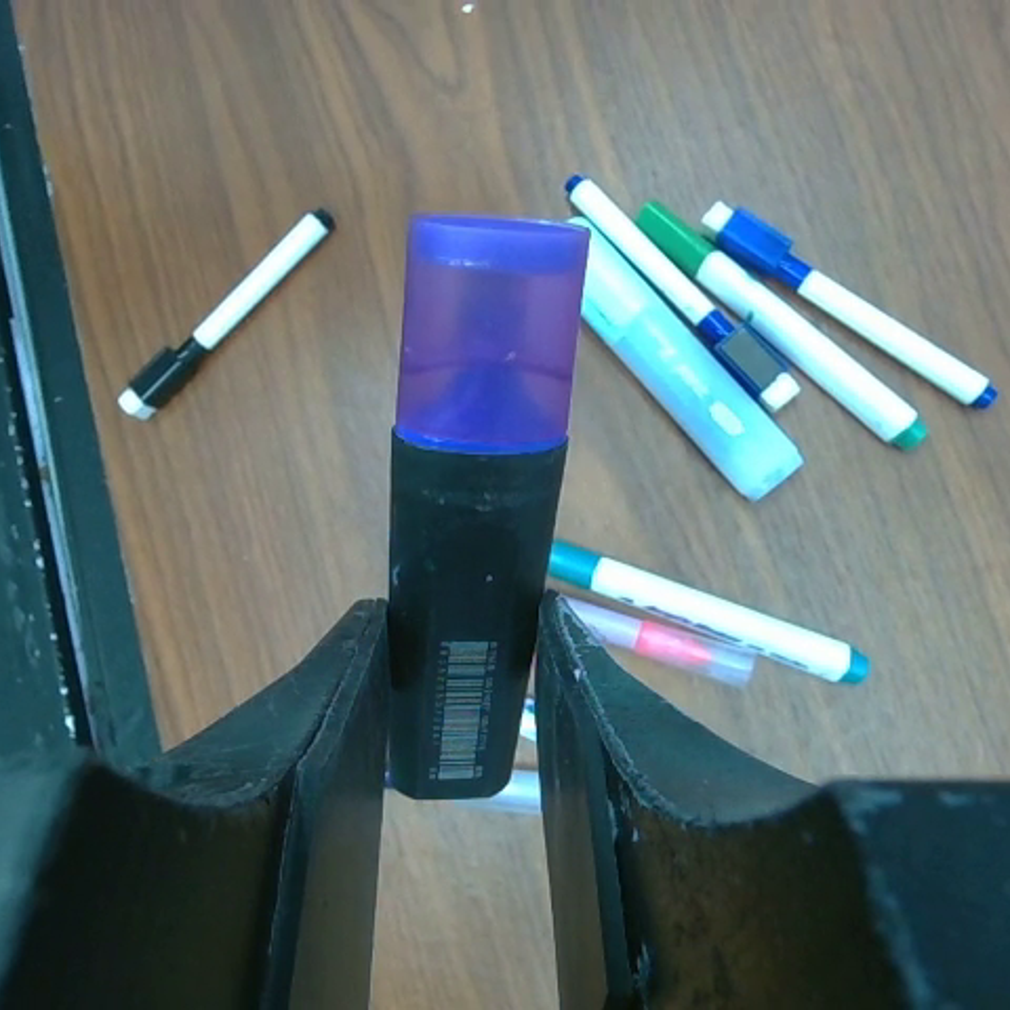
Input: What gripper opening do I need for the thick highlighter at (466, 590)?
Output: 2.6 centimetres
